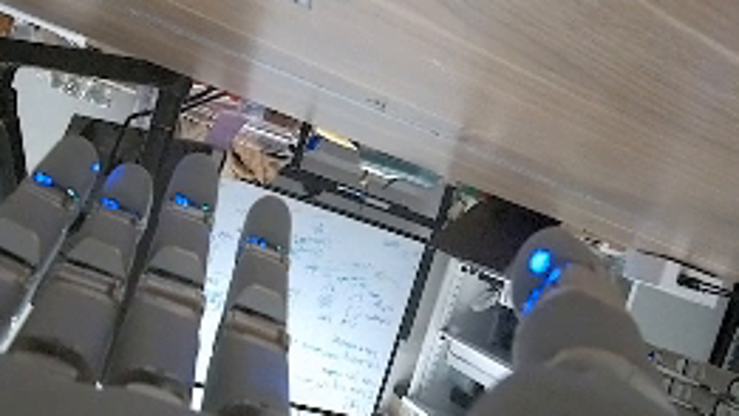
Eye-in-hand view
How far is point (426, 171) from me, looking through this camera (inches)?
Its depth is about 37.6 inches.

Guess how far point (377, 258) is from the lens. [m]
I'd say 2.681 metres.

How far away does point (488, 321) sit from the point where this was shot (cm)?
Around 287.8 centimetres.

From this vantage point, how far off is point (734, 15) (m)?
Estimated at 0.231 metres.

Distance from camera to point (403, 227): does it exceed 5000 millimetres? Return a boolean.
False

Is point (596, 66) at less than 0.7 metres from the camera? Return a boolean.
True

